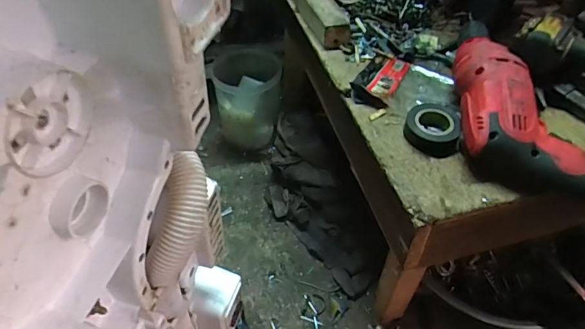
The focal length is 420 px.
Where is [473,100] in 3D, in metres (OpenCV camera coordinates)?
(0.193, -0.068, 0.444)

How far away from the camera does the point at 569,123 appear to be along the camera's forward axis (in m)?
0.47

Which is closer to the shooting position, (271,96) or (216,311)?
(216,311)

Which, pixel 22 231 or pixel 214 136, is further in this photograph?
pixel 214 136

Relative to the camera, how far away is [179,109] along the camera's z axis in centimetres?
27.6

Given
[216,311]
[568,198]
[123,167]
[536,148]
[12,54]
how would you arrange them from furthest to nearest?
1. [216,311]
2. [568,198]
3. [536,148]
4. [123,167]
5. [12,54]

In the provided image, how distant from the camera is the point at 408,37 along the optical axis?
591 millimetres

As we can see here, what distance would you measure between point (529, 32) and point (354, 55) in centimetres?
21.0

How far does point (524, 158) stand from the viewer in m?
0.40

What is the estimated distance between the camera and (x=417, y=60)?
0.56 m

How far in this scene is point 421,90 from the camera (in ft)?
1.72

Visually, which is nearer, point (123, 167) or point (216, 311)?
point (123, 167)

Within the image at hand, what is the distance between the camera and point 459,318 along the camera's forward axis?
656 millimetres

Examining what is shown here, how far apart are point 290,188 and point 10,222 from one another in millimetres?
633

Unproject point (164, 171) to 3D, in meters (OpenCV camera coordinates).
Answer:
(-0.097, 0.006, 0.315)

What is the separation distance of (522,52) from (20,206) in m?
0.51

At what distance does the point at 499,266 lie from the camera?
2.045 feet

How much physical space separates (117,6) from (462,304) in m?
0.58

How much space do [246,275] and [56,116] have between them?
1.836 feet

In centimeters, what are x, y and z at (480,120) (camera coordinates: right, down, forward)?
(19.0, -4.4, 42.1)

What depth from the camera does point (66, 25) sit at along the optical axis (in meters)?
0.21

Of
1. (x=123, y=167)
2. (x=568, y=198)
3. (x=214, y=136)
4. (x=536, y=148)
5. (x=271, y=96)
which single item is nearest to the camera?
(x=123, y=167)

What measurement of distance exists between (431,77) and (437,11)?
0.16m
